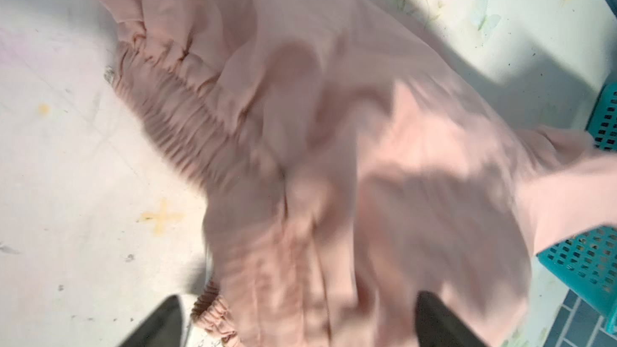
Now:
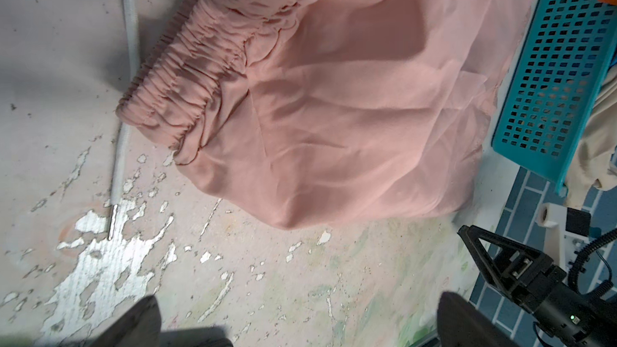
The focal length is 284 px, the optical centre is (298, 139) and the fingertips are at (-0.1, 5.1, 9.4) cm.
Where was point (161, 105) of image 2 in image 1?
[218, 320]
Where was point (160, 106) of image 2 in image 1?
[217, 321]
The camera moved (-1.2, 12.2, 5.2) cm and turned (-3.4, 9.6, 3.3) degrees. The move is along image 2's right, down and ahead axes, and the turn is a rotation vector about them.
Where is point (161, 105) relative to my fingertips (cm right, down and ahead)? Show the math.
Match in image 1: (218, 320)
Lens distortion: small, but non-square pixels can throw off triangulation
Depth ≈ 13.6 cm
Right of the camera = (x - centre x) × depth / focal length = (161 - 298) × 13.6 / 284 = -6.6 cm
Down from the camera = (y - centre y) × depth / focal length = (105 - 139) × 13.6 / 284 = -1.6 cm
From the fingertips = (right, down, depth) - fingertips = (-6.6, -1.6, 13.6) - (-0.1, 5.1, 9.4) = (-6.5, -6.7, 4.2) cm
Between the fingers? no
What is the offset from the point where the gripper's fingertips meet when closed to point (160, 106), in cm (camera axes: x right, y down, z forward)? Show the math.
Match in image 1: (217, 321)
Lens distortion: small, but non-square pixels can throw off triangulation
Depth ≈ 13.6 cm
Right of the camera = (x - centre x) × depth / focal length = (160 - 298) × 13.6 / 284 = -6.6 cm
Down from the camera = (y - centre y) × depth / focal length = (106 - 139) × 13.6 / 284 = -1.6 cm
From the fingertips = (right, down, depth) - fingertips = (-6.6, -1.6, 13.6) - (-0.1, 5.1, 9.4) = (-6.5, -6.7, 4.2) cm
Between the fingers? no
